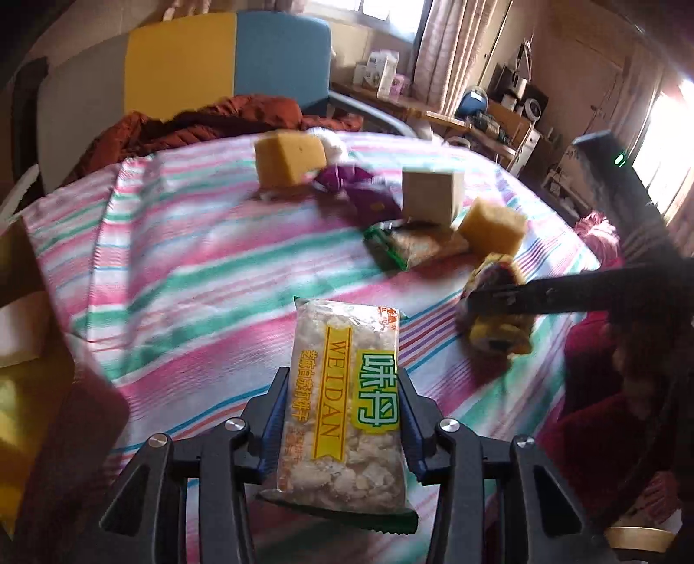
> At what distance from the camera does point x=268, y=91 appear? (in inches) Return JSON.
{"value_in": 27.1}
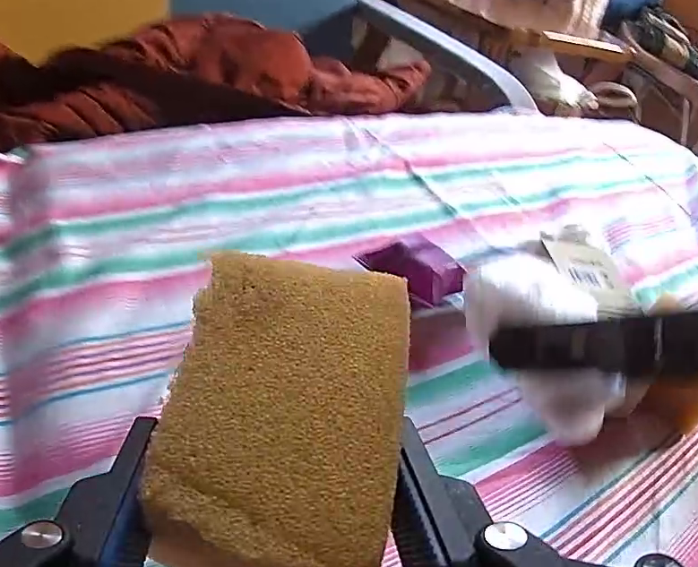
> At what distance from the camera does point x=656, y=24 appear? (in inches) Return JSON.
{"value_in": 60.7}
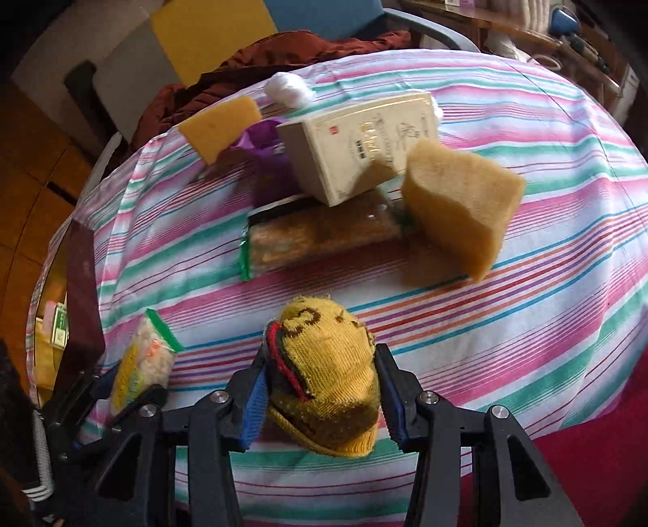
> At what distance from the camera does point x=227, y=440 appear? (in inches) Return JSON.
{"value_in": 2.5}
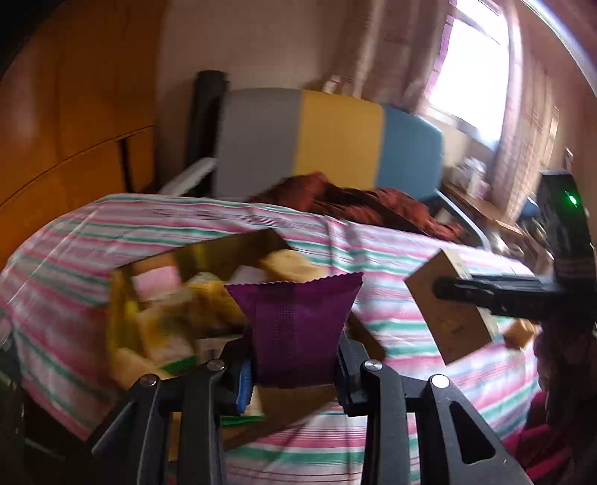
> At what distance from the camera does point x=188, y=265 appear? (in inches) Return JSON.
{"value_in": 13.5}
